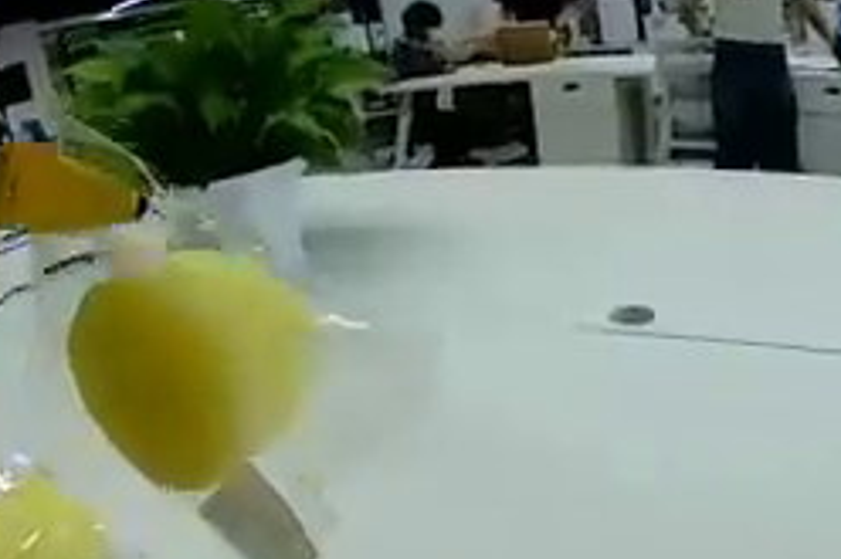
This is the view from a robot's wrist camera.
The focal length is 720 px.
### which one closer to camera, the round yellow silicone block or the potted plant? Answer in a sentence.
The round yellow silicone block and the potted plant differ in depth, and the closer of them is the round yellow silicone block.

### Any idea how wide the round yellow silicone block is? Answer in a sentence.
The span of the round yellow silicone block from edge to edge is 0.074 metres.

